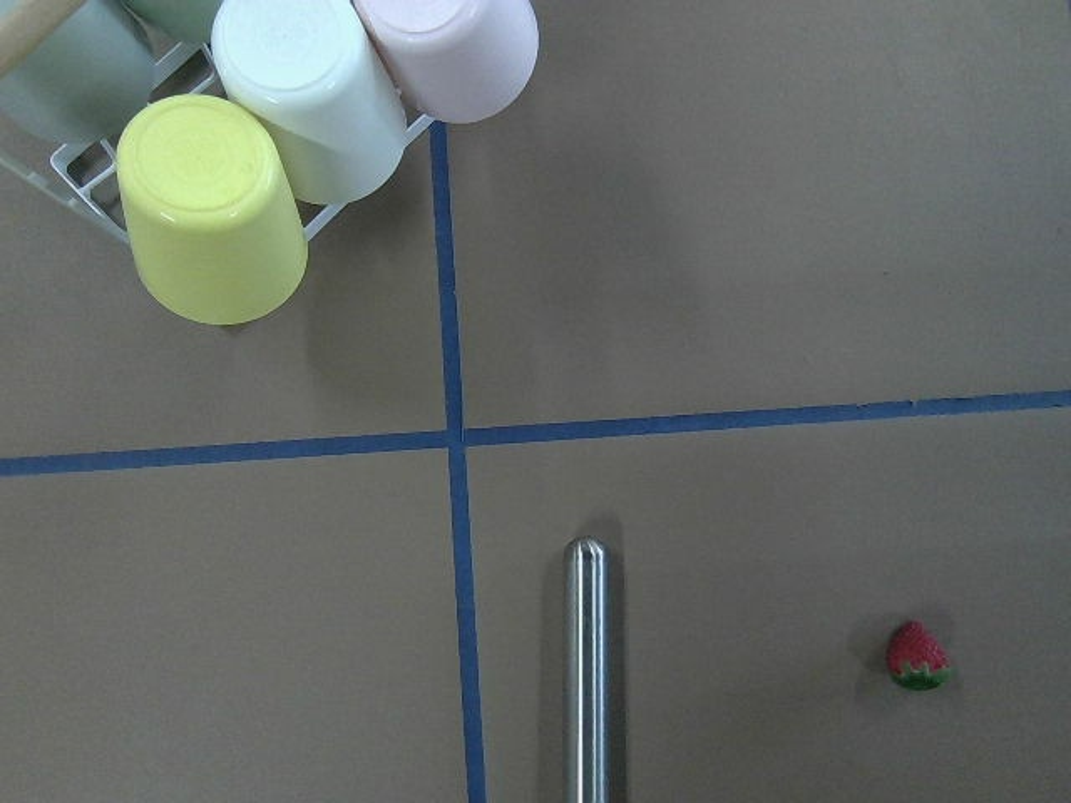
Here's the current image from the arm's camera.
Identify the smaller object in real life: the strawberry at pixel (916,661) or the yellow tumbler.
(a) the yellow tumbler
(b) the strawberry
b
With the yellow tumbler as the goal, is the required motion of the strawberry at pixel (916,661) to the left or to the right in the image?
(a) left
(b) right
a
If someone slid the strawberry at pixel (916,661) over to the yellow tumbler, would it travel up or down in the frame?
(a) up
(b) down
a
